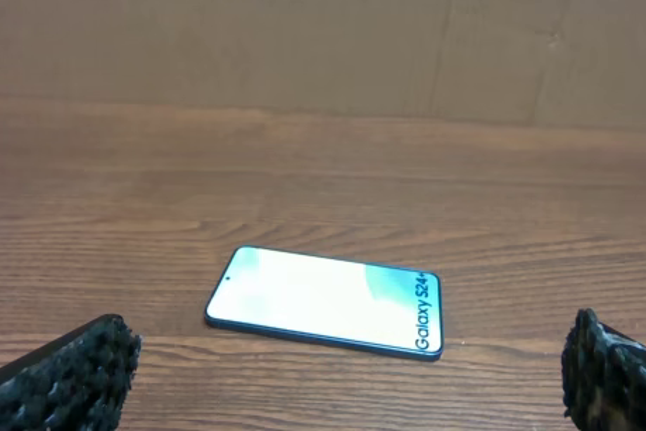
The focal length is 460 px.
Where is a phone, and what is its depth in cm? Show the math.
Pixel: (293, 296)
Opposite edges: (217, 285), (440, 317)
Span in pixels = sqrt((440 - 217)**2 + (317 - 285)**2) = 225 px
Real span ~ 15.7 cm
Depth = focal length * real span / span in pixels = 460 * 15.7 / 225 = 32.1 cm
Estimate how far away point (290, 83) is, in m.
0.60
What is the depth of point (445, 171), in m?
0.51
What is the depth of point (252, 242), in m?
0.38
